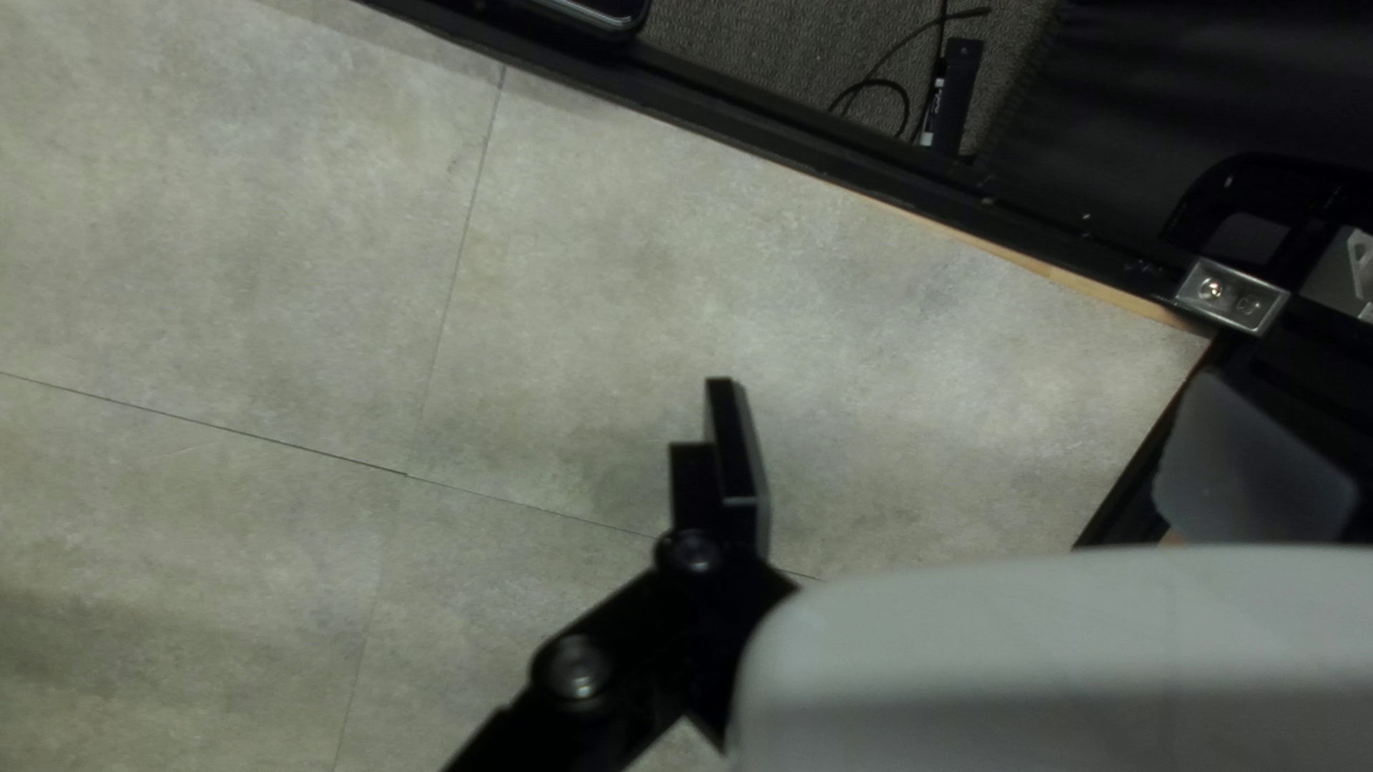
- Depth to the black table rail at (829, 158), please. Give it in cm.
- Measured from the camera, the black table rail at (829, 158) is 27.7 centimetres away.
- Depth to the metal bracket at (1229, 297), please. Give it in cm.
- Measured from the camera, the metal bracket at (1229, 297) is 30.3 centimetres away.
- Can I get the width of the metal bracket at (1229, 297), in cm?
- A grasp on the metal bracket at (1229, 297) requires a jaw opening of about 2.1 centimetres.
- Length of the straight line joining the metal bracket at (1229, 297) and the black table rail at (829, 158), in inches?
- From the metal bracket at (1229, 297) to the black table rail at (829, 158) it is 6.7 inches.
